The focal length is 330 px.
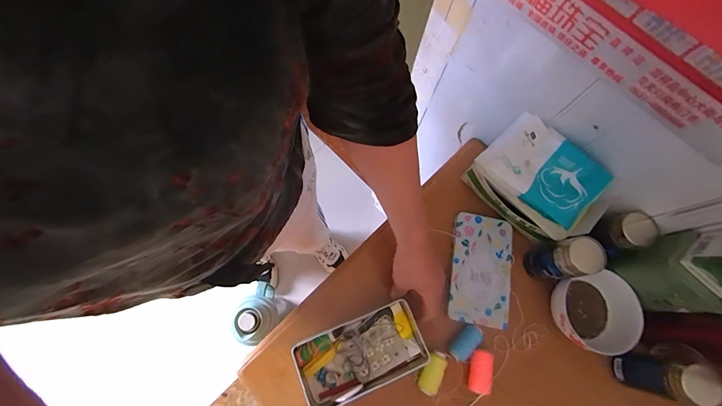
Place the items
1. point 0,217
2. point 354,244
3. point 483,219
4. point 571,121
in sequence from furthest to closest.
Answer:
point 354,244, point 483,219, point 571,121, point 0,217

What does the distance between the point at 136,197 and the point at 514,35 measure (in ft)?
1.420

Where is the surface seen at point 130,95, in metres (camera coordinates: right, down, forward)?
(-0.097, -0.045, 0.136)

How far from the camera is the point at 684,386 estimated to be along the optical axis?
38.0cm

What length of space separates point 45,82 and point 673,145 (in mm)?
505

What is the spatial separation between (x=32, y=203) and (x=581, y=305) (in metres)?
0.595

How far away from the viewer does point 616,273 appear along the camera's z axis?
0.459 m

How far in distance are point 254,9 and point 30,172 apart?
116 millimetres

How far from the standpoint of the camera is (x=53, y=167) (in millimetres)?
137

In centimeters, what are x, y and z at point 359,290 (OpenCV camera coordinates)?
(-0.3, 13.3, 49.5)

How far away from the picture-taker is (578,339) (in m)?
0.437

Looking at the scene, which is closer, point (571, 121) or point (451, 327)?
point (571, 121)

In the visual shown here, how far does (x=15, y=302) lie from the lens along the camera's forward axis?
0.156 meters

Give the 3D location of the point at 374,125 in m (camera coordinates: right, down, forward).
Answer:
(0.012, -0.072, 0.304)

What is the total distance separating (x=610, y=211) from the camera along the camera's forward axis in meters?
0.459

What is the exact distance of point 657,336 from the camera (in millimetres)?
451

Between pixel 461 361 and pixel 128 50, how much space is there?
0.481 m

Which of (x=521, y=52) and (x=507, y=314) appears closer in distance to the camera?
(x=521, y=52)

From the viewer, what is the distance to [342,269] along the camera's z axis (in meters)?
0.506

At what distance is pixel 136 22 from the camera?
4.87 inches

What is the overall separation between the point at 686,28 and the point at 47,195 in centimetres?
42.2

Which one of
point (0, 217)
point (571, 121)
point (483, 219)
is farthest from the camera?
point (483, 219)
